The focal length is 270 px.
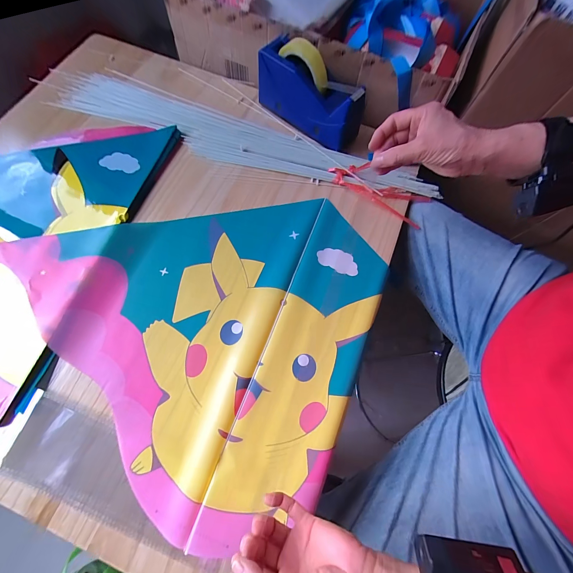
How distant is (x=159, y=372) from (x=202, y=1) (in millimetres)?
709

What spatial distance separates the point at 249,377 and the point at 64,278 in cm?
31.6

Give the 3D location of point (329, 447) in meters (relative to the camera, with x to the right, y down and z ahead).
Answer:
(0.057, 0.212, 0.355)

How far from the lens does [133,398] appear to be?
36.7 centimetres

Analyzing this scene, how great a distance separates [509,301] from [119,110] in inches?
31.05

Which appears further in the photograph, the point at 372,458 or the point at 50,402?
the point at 372,458

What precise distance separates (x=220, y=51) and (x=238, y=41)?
2.11 inches

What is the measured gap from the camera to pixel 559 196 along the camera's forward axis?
0.28 metres

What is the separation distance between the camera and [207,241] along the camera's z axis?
0.45 metres

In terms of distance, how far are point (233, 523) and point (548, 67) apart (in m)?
0.80

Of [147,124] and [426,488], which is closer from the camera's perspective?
[426,488]

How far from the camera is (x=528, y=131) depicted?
0.28 metres

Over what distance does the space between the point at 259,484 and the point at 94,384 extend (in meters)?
0.26

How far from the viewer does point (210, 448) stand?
0.35 metres

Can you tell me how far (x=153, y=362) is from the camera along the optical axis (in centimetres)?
38.4

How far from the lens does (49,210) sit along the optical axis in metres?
0.46

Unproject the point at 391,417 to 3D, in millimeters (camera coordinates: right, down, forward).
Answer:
(333, 415, 855)

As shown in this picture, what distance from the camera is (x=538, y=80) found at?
44.4cm

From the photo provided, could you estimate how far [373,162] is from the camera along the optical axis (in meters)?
0.35

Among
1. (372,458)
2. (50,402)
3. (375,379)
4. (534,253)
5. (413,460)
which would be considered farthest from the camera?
(375,379)

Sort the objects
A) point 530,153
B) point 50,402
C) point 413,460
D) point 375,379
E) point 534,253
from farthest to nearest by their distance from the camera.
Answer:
point 375,379
point 534,253
point 413,460
point 50,402
point 530,153

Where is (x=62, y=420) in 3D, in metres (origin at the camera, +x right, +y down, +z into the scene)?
(-0.293, 0.176, 0.353)

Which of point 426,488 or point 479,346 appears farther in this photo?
point 479,346
